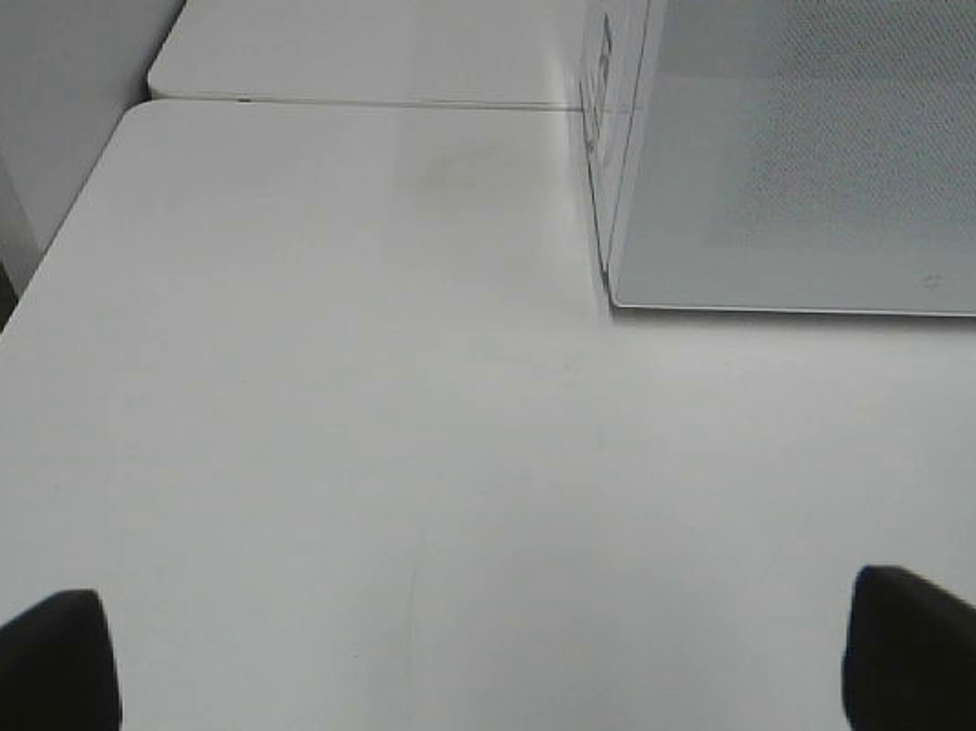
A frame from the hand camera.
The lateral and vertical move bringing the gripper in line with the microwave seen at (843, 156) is 0.188 m right and 0.025 m up.
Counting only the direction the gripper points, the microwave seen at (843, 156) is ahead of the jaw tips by 0.357 m.
